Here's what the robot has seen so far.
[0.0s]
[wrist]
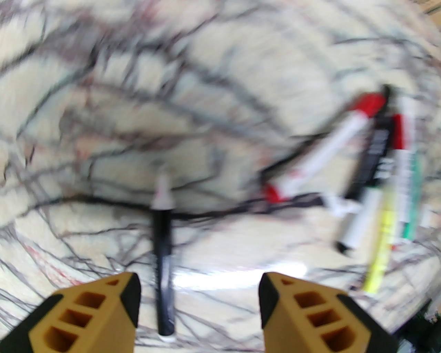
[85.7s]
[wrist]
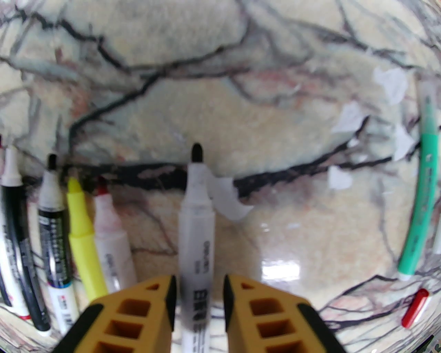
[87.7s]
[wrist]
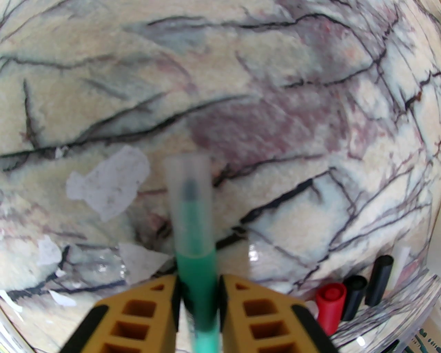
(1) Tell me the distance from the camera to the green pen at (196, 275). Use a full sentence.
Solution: The image puts the green pen at (196, 275) at a depth of 78 millimetres.
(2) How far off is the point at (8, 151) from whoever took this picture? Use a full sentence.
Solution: Along the camera's viewing axis, the point at (8, 151) is 74 millimetres out.
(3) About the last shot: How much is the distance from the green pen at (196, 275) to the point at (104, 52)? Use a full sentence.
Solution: The point at (104, 52) lies at a distance from the green pen at (196, 275) of about 91 millimetres.
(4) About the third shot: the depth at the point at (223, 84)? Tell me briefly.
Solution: The point at (223, 84) sits 81 millimetres from the camera.
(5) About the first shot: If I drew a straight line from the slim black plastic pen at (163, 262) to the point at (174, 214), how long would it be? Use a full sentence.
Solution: The distance of the slim black plastic pen at (163, 262) from the point at (174, 214) is about 33 millimetres.
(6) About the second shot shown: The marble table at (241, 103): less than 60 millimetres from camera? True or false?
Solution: False.
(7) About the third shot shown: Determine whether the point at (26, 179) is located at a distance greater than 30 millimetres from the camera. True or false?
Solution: True.
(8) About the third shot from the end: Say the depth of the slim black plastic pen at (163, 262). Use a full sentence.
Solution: The camera is separated from the slim black plastic pen at (163, 262) by 138 millimetres.
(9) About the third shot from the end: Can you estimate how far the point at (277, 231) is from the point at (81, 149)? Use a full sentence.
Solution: Measured in 3D, the distance from the point at (81, 149) to the point at (277, 231) is 153 millimetres.
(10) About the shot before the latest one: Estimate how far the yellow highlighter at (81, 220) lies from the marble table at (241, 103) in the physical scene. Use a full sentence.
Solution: distance from the marble table at (241, 103) to the yellow highlighter at (81, 220) is roughly 85 millimetres
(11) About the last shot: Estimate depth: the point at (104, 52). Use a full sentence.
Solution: Along the camera's viewing axis, the point at (104, 52) is 74 millimetres out.
